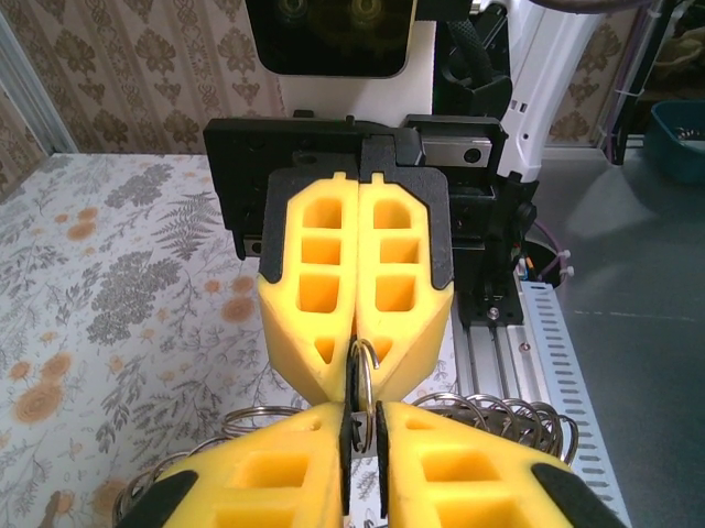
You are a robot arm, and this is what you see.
**Question:** Say which is more distant from the camera: the spot at (686, 466) or the spot at (502, 39).
**Answer:** The spot at (686, 466)

**Question:** I'd like to know which is nearer the camera: the spot at (517, 133) or the spot at (578, 124).
**Answer:** The spot at (517, 133)

**Question:** Give an estimate of the distance between the spot at (578, 124) and the spot at (517, 133). Measure in cm.
**Answer:** Approx. 42.1 cm

**Question:** Camera-to-spot at (635, 218) range (cm)?
**Answer:** Approx. 61.1 cm

**Question:** Could you estimate how much farther the spot at (210, 91) is from the camera than the spot at (83, 244) (cm)?
**Answer:** Approx. 13.3 cm

